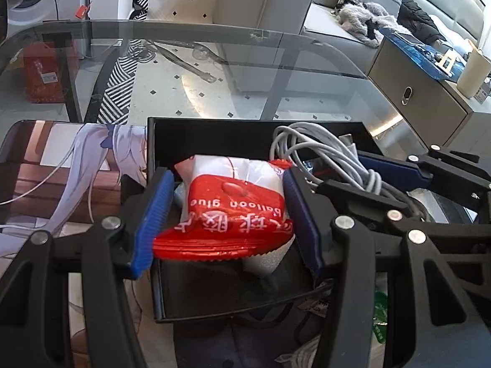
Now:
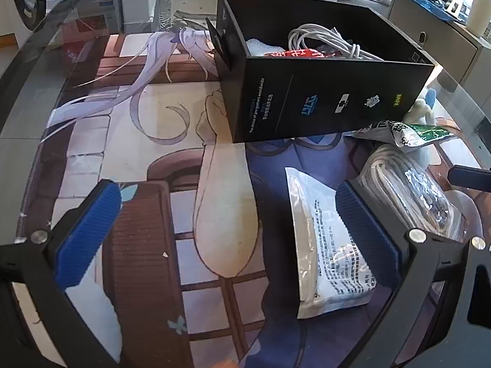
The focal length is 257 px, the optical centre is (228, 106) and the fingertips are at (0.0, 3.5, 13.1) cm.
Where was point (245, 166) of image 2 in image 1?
[172, 349]
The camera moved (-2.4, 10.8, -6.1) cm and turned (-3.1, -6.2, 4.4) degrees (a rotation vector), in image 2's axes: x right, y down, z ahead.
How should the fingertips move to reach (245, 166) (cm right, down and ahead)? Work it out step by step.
Match in image 1: (172, 349)
Lens distortion: too large to triangulate
Depth ~ 17.6 cm
Right of the camera = (x - centre x) * depth / focal length = (245 - 228) * 17.6 / 257 = 1.2 cm
Down from the camera = (y - centre y) * depth / focal length = (166 - 106) * 17.6 / 257 = 4.1 cm
From the fingertips = (right, down, depth) - fingertips = (1.2, 4.1, 17.6) - (0.0, 3.5, 13.1) = (1.2, 0.6, 4.5) cm
Between the fingers? no
